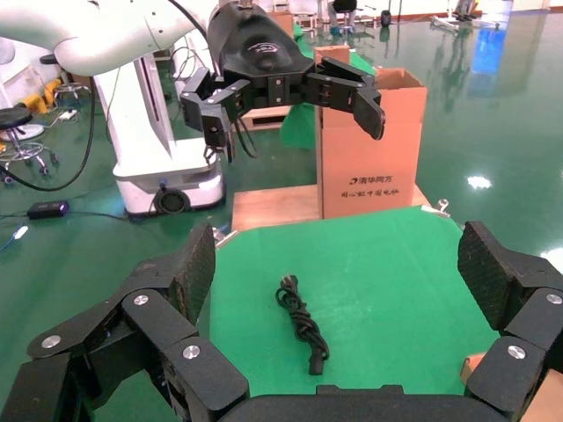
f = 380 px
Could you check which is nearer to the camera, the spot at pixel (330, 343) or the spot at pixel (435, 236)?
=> The spot at pixel (330, 343), it seems.
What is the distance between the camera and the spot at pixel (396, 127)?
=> Somewhere near 1.056 m.
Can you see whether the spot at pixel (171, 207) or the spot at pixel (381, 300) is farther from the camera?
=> The spot at pixel (171, 207), I'd say.
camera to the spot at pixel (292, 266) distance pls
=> Estimated at 0.791 m.
